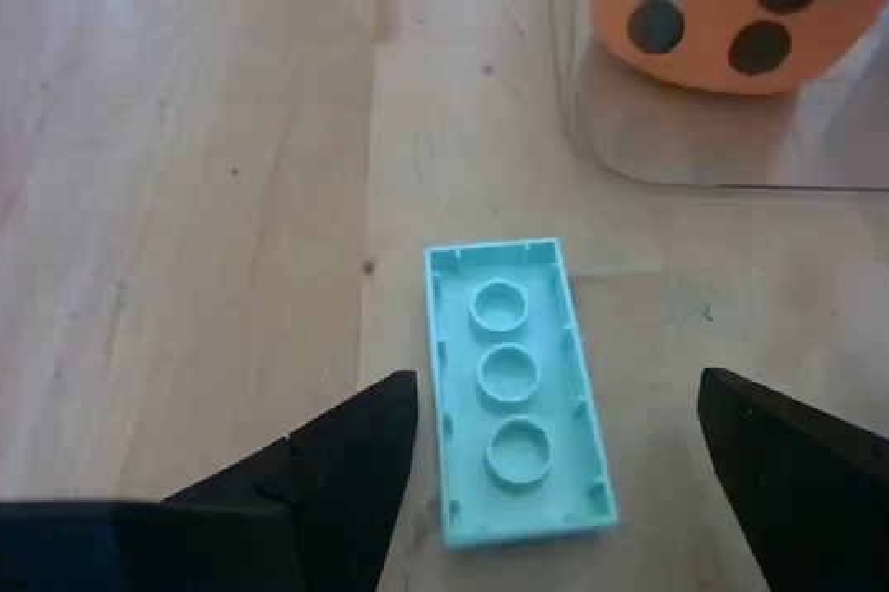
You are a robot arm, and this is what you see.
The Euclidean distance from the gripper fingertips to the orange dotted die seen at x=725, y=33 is 0.11 meters.
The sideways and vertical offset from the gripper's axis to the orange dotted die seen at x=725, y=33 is 0.05 meters right and 0.07 meters up.
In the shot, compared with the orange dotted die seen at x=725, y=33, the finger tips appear lower.
